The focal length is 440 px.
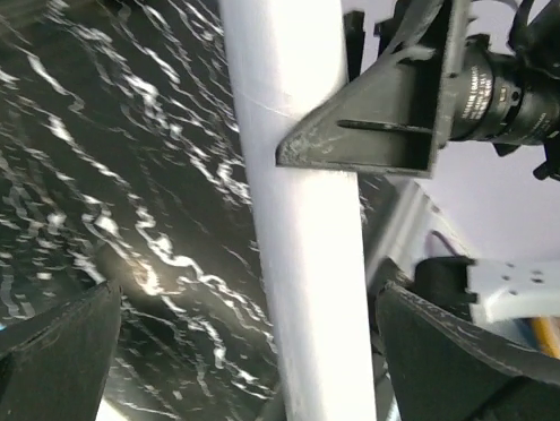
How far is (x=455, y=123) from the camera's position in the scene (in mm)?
277

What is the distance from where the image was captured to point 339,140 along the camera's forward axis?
23.1 centimetres

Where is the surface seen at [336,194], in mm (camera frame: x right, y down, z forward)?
(32, -9, 253)

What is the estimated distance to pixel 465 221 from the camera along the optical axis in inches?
33.23

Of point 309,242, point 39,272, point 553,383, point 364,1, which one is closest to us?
point 553,383

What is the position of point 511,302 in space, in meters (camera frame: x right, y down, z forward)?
(0.249, 0.099, 0.482)

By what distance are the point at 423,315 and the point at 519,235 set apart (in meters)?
0.802

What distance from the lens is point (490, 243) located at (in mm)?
848

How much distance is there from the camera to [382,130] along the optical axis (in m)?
0.237

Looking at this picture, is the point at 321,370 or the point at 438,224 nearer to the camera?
the point at 321,370

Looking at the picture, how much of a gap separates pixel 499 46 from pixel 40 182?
618 millimetres

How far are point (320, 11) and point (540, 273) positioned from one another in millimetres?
403

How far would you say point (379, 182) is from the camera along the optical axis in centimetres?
77.0

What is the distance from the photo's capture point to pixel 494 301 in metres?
0.485

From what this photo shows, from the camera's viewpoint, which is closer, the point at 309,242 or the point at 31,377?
the point at 31,377

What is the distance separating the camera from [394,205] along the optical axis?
771mm

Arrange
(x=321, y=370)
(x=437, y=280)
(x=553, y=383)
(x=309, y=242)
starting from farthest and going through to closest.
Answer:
(x=437, y=280) → (x=321, y=370) → (x=309, y=242) → (x=553, y=383)

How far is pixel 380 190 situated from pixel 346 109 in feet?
1.816

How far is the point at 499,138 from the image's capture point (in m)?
0.294

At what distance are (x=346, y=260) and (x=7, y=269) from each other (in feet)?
0.947

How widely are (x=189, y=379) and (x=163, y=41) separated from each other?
1.395 ft

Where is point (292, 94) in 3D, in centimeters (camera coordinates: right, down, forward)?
(0.6, -6.0, 23.2)

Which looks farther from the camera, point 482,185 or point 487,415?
point 482,185
